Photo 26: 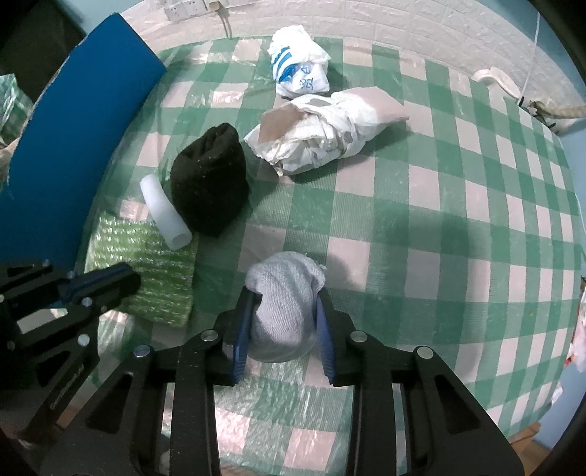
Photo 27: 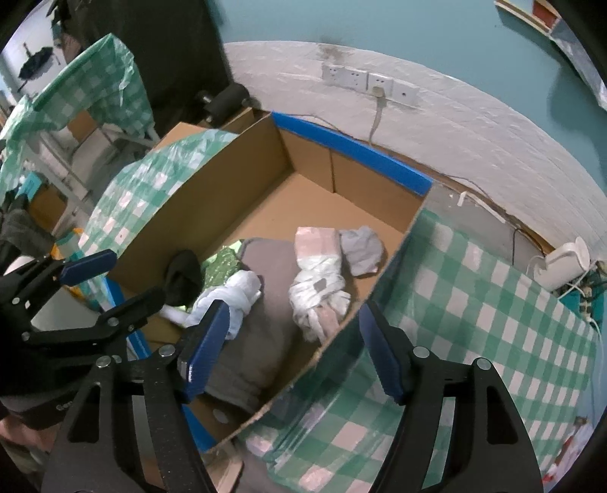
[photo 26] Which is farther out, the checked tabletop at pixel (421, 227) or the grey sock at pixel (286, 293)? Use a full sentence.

Comparing how far the checked tabletop at pixel (421, 227) and the grey sock at pixel (286, 293) are from the camera, the farther is the checked tabletop.

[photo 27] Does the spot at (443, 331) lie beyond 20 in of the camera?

No

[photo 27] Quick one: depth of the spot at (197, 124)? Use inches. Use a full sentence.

The spot at (197, 124) sits 36.0 in from the camera.

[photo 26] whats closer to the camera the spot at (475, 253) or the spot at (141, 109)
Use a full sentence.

Of the spot at (475, 253) and the spot at (141, 109), the one in front from the camera's view is the spot at (475, 253).

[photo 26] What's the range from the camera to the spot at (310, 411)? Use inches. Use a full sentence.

From where the picture was taken, the spot at (310, 411) is about 4.7 in away.

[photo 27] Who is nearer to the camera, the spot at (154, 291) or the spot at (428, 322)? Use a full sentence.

Of the spot at (154, 291) and the spot at (428, 322), the camera is closer to the spot at (154, 291).

